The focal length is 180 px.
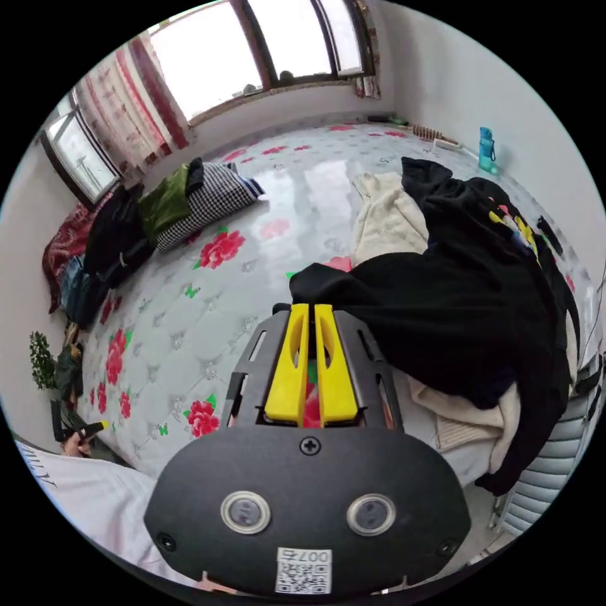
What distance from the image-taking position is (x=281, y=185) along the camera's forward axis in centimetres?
59.6

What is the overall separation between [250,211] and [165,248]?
37.2cm

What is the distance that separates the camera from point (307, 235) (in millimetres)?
441

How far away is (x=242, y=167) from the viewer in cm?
81.2

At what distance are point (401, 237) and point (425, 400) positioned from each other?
1.114ft

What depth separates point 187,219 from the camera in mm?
504

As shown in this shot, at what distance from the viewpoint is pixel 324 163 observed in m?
0.623

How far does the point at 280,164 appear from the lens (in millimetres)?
705

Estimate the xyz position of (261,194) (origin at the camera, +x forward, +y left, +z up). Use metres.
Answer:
(0.547, 0.145, 0.404)

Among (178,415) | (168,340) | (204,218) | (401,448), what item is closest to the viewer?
(401,448)

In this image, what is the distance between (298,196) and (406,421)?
2.208ft

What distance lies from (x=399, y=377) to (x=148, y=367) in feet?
2.026

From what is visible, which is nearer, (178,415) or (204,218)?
(178,415)

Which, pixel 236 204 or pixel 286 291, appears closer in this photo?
pixel 286 291

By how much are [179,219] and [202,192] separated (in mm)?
127

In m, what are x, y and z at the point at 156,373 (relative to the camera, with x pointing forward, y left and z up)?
(0.362, 0.388, -0.173)

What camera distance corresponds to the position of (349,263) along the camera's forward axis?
14.76 inches

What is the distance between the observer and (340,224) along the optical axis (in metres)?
0.435

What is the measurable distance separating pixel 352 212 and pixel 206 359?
1.741 feet

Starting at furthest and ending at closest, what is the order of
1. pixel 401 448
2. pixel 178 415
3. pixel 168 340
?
pixel 168 340 > pixel 178 415 > pixel 401 448

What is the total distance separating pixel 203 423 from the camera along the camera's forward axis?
0.290 metres

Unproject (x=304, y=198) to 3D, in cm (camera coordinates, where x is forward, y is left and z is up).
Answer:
(52.0, -1.0, 36.2)

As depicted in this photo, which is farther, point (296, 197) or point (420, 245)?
point (296, 197)
